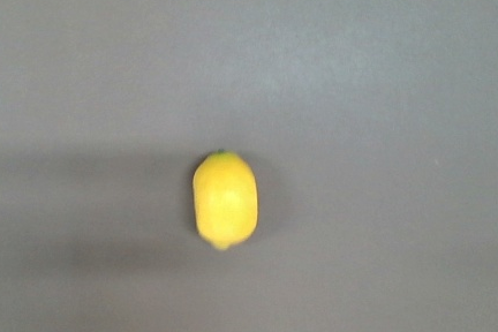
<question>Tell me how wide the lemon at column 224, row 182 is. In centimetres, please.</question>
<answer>5.6</answer>
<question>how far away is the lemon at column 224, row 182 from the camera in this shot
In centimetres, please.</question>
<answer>39.2</answer>
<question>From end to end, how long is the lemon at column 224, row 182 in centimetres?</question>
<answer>8.7</answer>
